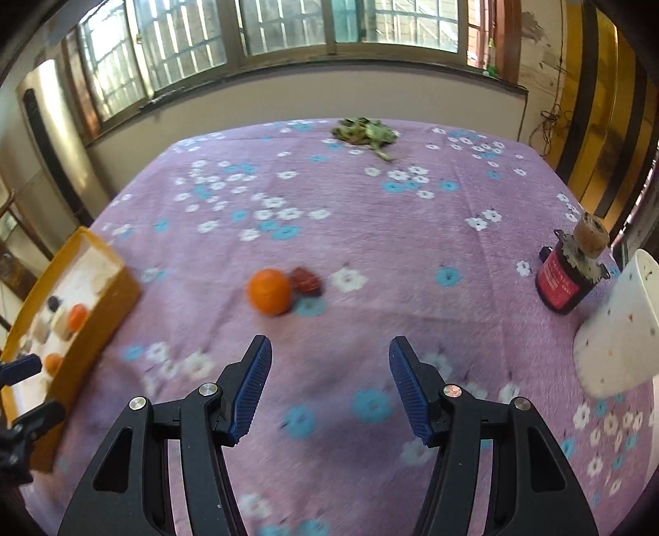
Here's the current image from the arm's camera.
What gripper opening do I need for the orange fruit at (268, 287)? Roughly is fine.
Answer:
0.03 metres.
Along the viewing direction, how far away is the orange fruit at (268, 287)? Roughly is fine.
Answer:
0.18 metres.
How far is the purple flowered cloth at (424, 246) located from the orange fruit at (268, 287)? Roughly is fine.
Answer:
0.15 metres.
